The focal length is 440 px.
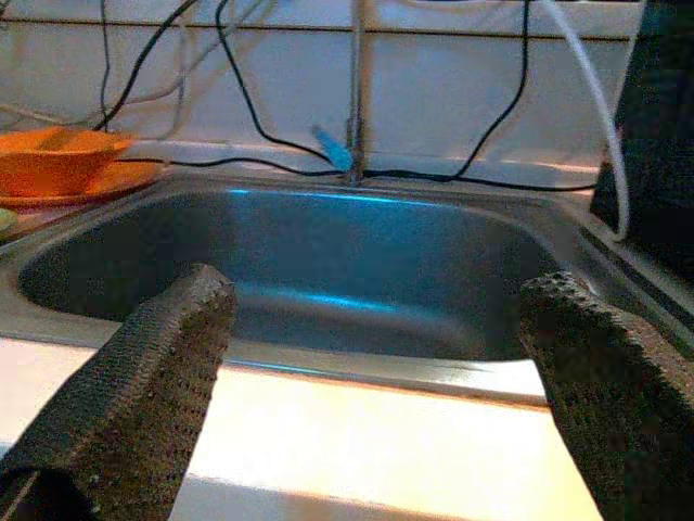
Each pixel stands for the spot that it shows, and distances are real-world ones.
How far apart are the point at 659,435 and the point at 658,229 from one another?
392 millimetres

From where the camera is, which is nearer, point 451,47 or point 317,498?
point 317,498

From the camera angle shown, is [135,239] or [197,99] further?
[197,99]

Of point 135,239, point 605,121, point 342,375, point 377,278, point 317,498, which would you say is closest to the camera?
point 317,498

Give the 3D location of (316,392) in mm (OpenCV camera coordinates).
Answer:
(-15, 65, 206)

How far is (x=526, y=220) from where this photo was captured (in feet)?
1.623

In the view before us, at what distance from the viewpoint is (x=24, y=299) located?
29.7 centimetres

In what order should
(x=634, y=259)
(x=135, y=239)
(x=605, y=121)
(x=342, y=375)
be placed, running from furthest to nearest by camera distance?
(x=135, y=239), (x=634, y=259), (x=605, y=121), (x=342, y=375)

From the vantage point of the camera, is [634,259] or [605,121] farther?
[634,259]

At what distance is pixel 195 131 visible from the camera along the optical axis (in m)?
0.659

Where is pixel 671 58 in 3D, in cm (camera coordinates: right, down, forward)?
(28.3, -17.2, 37.8)

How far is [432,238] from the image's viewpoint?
55.6cm

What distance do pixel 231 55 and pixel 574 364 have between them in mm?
621

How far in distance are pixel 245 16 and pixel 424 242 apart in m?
0.370

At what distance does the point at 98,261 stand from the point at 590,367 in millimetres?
474

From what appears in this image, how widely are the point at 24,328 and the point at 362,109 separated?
17.54 inches

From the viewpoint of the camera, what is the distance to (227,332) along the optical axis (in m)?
0.092

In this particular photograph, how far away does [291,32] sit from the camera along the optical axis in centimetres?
57.2

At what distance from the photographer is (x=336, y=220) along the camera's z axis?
1.897 ft

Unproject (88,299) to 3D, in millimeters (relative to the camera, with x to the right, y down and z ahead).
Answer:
(-258, 43, 434)

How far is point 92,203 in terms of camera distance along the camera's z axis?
0.488 metres

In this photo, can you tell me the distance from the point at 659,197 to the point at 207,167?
571 mm

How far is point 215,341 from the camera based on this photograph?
0.086 m
